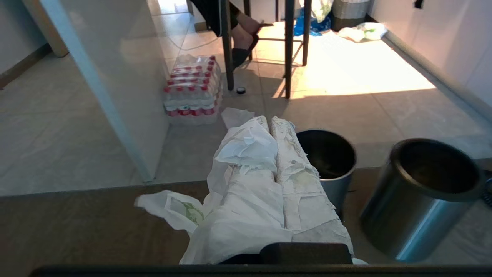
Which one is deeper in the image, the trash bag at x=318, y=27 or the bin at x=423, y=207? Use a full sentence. Checking the bin at x=423, y=207 against the trash bag at x=318, y=27, the farther from the camera turns out to be the trash bag.
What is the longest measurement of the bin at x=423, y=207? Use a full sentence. The span of the bin at x=423, y=207 along its longest direction is 0.36 m.
